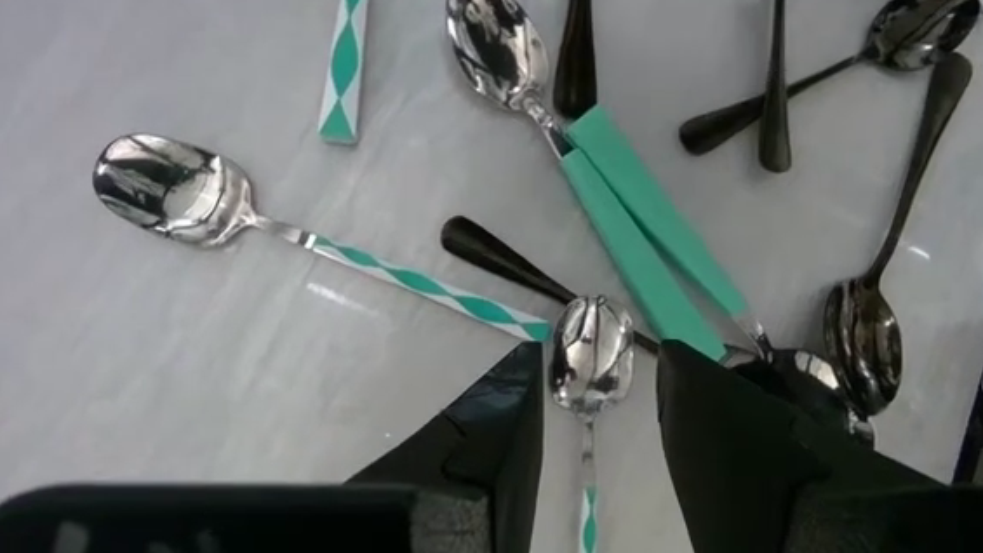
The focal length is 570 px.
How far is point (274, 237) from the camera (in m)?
0.22
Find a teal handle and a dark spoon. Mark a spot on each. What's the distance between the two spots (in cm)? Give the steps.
Teal handle: pixel (595, 133), depth: about 24.3 cm
Dark spoon: pixel (576, 72), depth: about 25.0 cm
Difference across the image: about 3.0 cm
Depth difference = 25.0 - 24.3 = 0.7 cm
Straight-line distance = sqrt(difference across the image^2 + depth difference^2) = sqrt(3.0^2 + 0.7^2) = 3.1 cm
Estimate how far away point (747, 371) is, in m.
0.24
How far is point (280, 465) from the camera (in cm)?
21.7
